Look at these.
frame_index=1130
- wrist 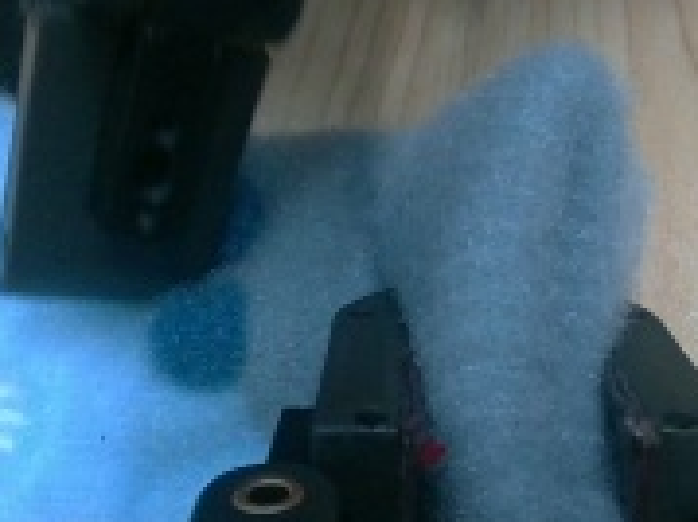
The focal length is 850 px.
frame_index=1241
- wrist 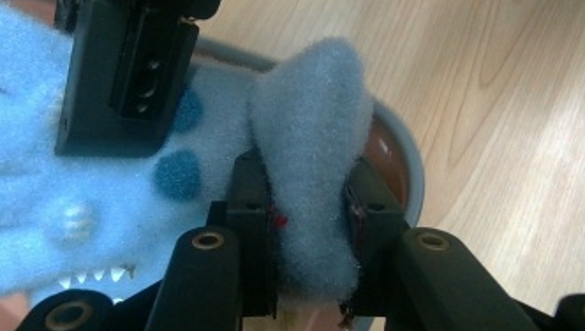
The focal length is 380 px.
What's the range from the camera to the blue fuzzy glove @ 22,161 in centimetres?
about 8.7 centimeters
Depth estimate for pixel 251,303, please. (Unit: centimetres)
about 7.3 centimeters
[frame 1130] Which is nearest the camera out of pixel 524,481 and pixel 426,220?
pixel 524,481
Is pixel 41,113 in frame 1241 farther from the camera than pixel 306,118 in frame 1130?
no
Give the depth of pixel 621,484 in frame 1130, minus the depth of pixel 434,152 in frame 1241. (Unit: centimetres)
-14.2 centimeters
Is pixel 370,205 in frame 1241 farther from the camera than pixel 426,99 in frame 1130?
no
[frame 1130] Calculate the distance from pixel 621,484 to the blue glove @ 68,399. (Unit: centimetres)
about 6.2 centimeters
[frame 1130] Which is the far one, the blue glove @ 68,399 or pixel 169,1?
the blue glove @ 68,399
